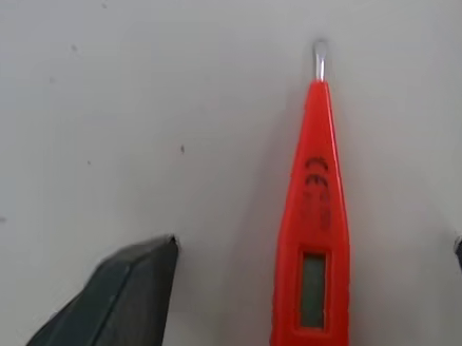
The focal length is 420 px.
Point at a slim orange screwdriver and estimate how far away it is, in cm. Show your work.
Location: (311, 292)
Edge pixels: (277, 252), (348, 256)
Apparent size = √((348 - 277)² + (256 - 252)²) = 71 px
Real size ≈ 1.6 cm
Distance = focal length · real size / apparent size = 420 · 1.6 / 71 = 9.5 cm
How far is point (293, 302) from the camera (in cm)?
9.3
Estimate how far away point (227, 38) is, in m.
0.117
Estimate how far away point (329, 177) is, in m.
0.100
